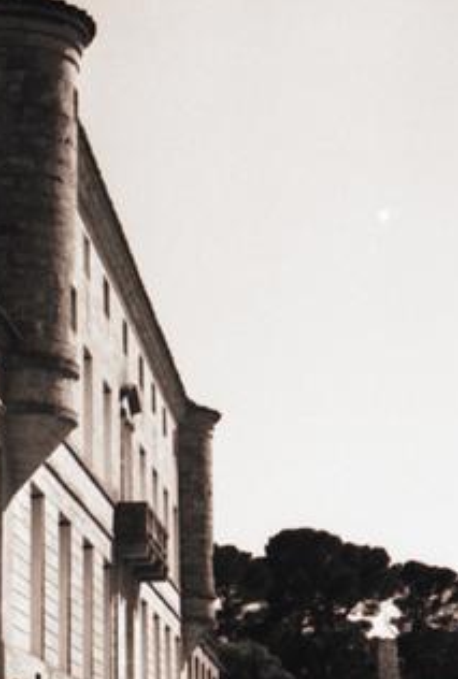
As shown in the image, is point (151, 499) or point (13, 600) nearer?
point (13, 600)

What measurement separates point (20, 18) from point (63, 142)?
1.92 metres

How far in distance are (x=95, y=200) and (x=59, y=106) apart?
7416mm

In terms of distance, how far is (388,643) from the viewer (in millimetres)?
23458

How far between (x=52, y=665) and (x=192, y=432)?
25.1 meters

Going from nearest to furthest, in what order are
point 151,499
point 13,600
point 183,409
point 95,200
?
point 13,600 < point 95,200 < point 151,499 < point 183,409

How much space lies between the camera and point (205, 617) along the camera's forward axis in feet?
175

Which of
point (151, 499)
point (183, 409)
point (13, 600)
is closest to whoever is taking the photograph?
point (13, 600)

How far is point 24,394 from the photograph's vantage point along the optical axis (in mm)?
26481

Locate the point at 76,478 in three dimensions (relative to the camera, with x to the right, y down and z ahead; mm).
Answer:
(-2771, 2514, 32260)

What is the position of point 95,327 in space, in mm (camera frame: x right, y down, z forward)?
(-2660, -233, 35657)

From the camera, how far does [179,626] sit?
5143 centimetres

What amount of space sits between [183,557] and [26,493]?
26.3m

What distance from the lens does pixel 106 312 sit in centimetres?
3721

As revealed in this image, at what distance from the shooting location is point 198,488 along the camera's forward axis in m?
53.6

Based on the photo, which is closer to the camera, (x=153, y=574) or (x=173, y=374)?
(x=153, y=574)

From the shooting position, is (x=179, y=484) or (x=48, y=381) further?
(x=179, y=484)

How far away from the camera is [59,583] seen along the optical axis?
30573 millimetres

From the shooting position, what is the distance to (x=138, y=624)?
135 ft

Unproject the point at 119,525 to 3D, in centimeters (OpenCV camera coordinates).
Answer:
(-232, 393, 3759)

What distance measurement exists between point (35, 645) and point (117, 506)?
9.64 meters

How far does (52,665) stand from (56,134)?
349 inches

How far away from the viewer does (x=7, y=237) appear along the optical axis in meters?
26.5
